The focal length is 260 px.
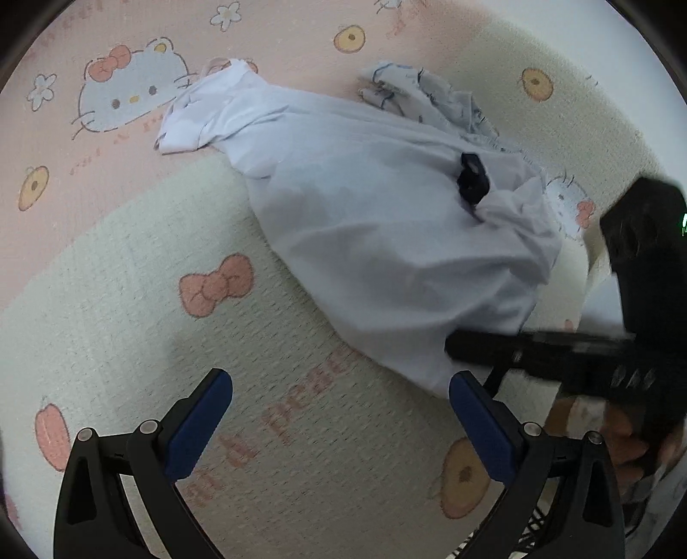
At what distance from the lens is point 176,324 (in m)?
0.153

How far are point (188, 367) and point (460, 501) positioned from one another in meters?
0.219

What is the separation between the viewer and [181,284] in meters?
0.163

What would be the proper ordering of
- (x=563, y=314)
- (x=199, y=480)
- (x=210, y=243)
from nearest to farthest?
(x=199, y=480) → (x=210, y=243) → (x=563, y=314)

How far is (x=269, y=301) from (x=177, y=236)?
9.1 cm

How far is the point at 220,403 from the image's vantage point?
92 millimetres

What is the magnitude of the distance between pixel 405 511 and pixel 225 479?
0.125m

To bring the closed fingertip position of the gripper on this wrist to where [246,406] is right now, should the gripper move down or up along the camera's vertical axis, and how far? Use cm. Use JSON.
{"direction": "down", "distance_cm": 3.8}

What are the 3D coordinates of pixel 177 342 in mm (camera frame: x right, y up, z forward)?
(-107, -34, 150)

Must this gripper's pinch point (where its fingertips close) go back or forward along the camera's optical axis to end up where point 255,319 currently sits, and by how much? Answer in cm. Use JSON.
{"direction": "forward", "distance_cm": 4.0}

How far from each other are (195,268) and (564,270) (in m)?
0.449

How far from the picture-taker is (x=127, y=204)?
0.173m

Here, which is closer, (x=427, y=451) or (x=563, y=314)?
(x=427, y=451)

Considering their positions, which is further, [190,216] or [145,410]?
[190,216]

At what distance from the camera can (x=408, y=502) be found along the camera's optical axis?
13.6 cm

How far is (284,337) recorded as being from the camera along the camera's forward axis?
0.170m

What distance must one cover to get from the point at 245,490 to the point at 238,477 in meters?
0.010

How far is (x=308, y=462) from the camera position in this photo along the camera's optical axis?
5.55 inches

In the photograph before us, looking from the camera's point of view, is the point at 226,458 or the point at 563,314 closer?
the point at 226,458

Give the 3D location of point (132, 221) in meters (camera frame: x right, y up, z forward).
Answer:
(-0.177, 0.059, 0.170)

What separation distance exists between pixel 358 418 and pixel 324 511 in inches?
2.82

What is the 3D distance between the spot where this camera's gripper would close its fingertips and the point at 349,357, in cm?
4.4

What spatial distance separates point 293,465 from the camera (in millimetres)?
138

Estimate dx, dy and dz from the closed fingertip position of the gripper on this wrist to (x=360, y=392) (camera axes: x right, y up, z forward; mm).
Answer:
(14, -33, 35)

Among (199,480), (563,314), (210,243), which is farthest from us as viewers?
(563,314)

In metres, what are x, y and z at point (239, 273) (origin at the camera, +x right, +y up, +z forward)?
(-0.070, 0.012, 0.178)

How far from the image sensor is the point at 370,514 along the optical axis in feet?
0.423
